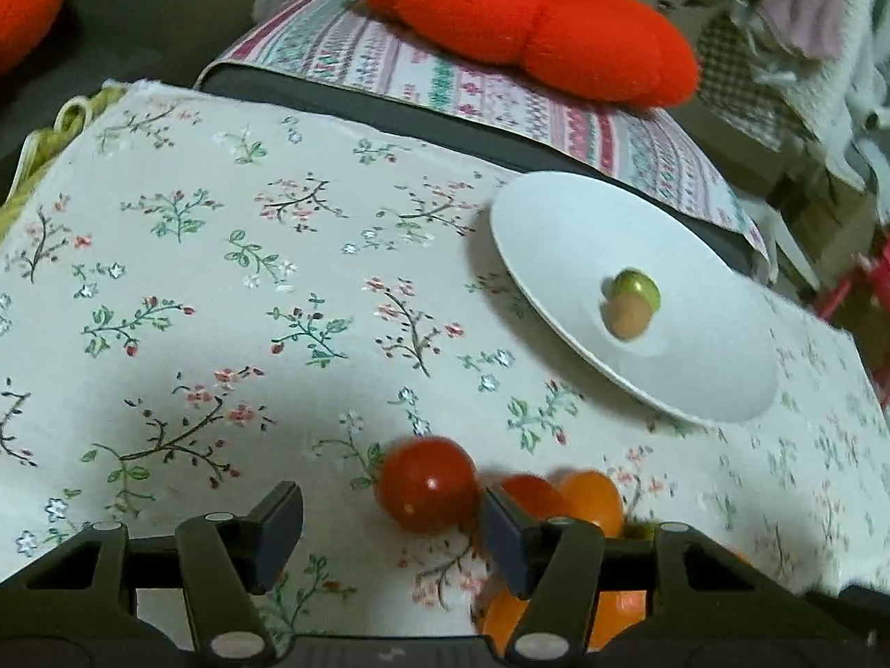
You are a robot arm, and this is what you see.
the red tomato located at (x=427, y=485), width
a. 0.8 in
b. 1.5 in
b.
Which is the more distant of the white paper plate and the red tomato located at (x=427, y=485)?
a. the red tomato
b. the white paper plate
b.
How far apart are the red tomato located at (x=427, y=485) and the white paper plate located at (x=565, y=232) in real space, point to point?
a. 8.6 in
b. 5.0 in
a.
